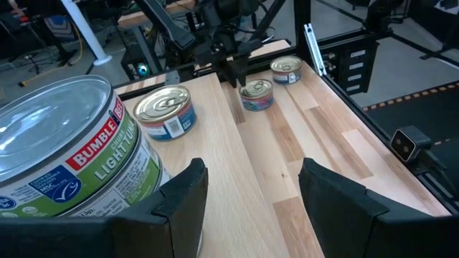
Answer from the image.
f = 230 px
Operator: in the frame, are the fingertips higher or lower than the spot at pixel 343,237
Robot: higher
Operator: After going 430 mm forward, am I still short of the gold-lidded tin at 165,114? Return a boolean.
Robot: false
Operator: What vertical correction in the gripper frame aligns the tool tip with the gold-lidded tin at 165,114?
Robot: down: 30 mm
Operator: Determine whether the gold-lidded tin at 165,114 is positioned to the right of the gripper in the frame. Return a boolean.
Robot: false
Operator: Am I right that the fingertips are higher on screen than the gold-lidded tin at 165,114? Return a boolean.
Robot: false
